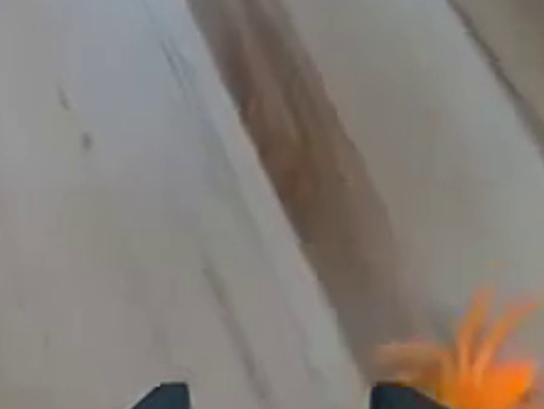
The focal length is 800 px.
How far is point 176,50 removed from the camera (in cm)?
16.6

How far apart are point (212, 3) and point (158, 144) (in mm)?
32

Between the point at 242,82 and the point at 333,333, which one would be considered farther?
the point at 242,82

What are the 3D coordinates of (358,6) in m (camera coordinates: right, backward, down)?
(0.016, -0.160, -0.038)

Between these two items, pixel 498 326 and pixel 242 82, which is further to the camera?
pixel 242 82

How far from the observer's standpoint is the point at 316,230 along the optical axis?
0.483ft

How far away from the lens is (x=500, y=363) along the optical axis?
0.133 metres

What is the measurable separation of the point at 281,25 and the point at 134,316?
2.52 inches

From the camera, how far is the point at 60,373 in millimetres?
149

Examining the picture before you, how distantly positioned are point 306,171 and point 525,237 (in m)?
0.040

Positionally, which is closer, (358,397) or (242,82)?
(358,397)

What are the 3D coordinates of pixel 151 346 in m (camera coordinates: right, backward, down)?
(-0.023, -0.147, 0.026)

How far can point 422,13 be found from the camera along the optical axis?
157mm

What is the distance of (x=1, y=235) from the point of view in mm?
162

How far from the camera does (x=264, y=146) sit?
15.5 centimetres

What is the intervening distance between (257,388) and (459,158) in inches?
2.12

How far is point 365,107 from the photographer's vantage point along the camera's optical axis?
0.153 m

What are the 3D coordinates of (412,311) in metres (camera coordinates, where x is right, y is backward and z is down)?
(0.024, -0.139, 0.019)

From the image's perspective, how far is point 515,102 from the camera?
0.482ft

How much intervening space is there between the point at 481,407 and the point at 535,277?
24mm

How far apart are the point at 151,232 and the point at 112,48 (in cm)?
4.3
